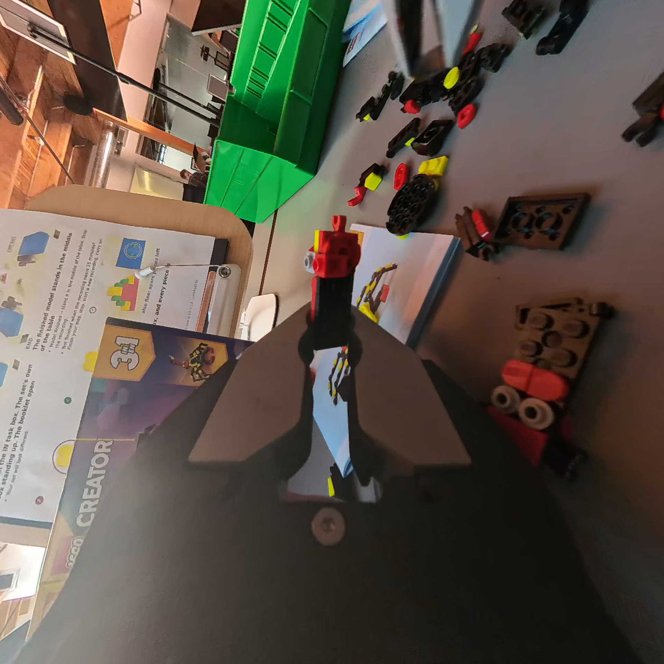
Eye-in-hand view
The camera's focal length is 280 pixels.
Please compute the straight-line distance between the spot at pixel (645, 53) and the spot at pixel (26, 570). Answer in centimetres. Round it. Looks like 761 centimetres.
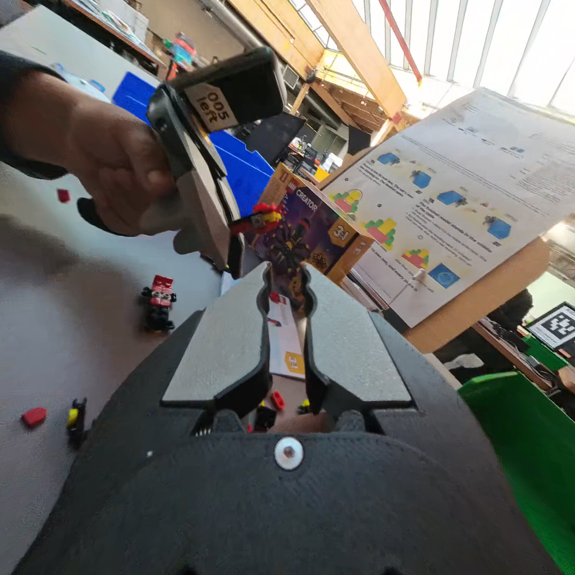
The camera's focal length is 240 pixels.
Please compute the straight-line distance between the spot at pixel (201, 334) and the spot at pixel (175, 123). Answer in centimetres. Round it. Looks like 15 centimetres.
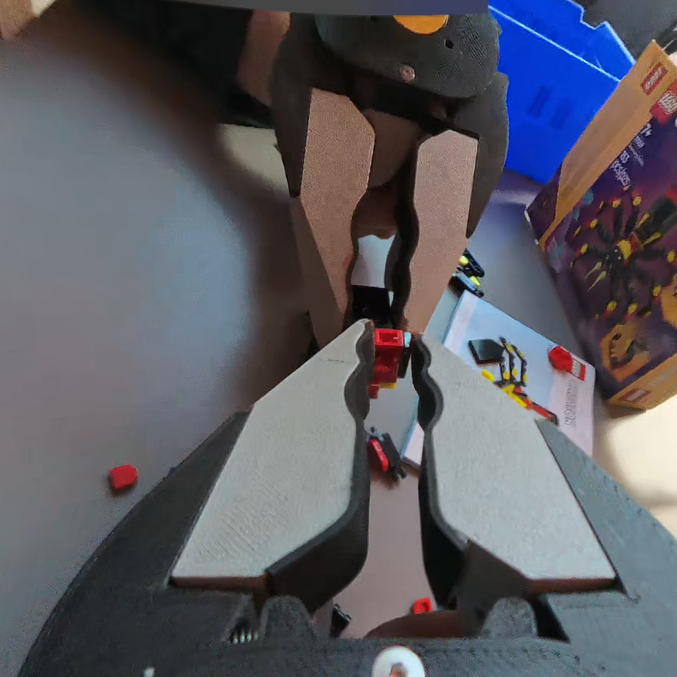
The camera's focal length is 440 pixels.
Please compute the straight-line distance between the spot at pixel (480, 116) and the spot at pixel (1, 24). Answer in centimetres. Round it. Looks like 112 centimetres.
